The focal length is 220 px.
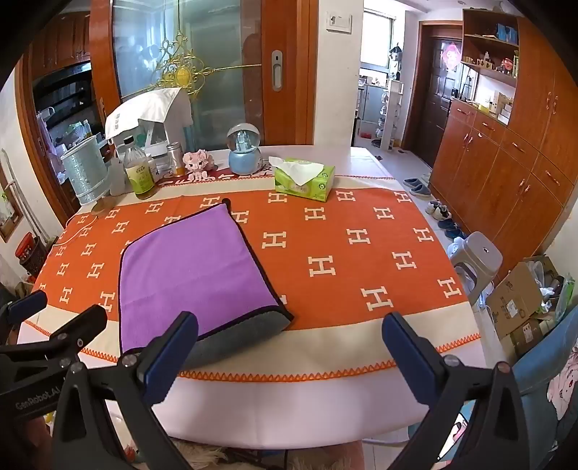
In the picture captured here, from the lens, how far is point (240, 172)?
0.615 meters

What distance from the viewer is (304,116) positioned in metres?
0.721

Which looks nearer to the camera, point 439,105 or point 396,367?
point 396,367

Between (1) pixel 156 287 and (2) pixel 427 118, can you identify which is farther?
(2) pixel 427 118

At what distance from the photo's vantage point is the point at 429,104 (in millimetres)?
2090

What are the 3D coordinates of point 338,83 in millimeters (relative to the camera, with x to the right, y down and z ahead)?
(174, -595, 620)

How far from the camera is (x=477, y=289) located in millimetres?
898

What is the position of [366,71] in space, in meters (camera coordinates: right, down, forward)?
(1.212, -2.808, 2.507)

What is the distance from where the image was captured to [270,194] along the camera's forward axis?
0.549 metres

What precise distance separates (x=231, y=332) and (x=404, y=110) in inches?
133.39

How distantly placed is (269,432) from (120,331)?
29.6cm

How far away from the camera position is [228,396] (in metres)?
0.243

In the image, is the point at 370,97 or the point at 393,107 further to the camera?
the point at 370,97

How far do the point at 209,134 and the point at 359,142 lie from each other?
2634mm

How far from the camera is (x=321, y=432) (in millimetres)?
210

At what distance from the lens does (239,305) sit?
0.337m

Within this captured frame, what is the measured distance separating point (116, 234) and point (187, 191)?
0.790 ft
